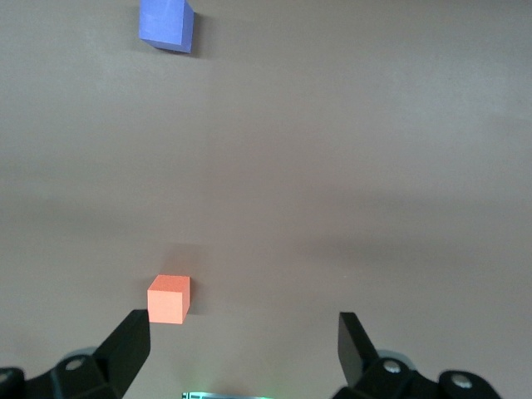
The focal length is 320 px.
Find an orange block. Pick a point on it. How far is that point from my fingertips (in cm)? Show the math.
Where the fingertips would meet: pixel (246, 317), depth: about 16.4 cm
Orange block: pixel (169, 291), depth: about 55.3 cm
Forward = object depth - fingertip depth = 55.3 - 16.4 = 38.9 cm
Right of the fingertips: about -16.0 cm
Down from the fingertips: about 9.6 cm
Total distance = sqrt(forward^2 + right^2 + down^2) = sqrt(38.9^2 + (-16.0)^2 + 9.6^2) = 43.1 cm
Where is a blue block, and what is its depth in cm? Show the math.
Pixel: (167, 20)
Edges: (140, 24), (192, 26)
Span in the image = sqrt((192 - 140)^2 + (26 - 24)^2) = 52 px
Actual span: about 7.3 cm
Depth = focal length * actual span / span in the image = 320 * 7.3 / 52 = 44.9 cm
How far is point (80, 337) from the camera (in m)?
0.64
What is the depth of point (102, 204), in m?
0.57
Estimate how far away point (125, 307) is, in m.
0.62
